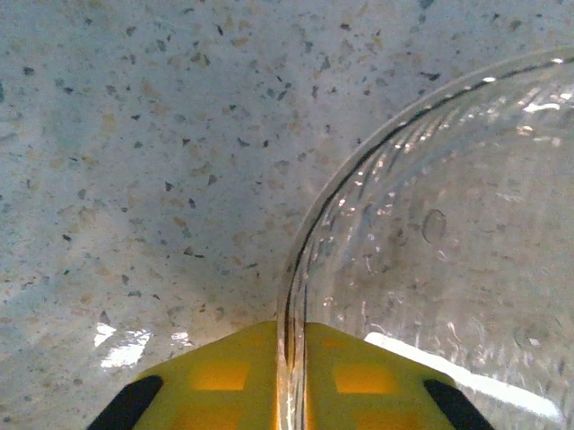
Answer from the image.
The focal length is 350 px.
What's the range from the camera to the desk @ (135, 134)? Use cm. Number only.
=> 7.7
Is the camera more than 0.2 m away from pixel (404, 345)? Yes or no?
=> No.
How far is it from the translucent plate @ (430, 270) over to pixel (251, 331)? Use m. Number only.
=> 0.052
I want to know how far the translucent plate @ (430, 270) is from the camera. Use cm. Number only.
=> 9.8
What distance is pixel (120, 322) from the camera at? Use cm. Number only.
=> 9.0
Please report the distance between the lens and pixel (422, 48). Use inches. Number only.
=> 3.2
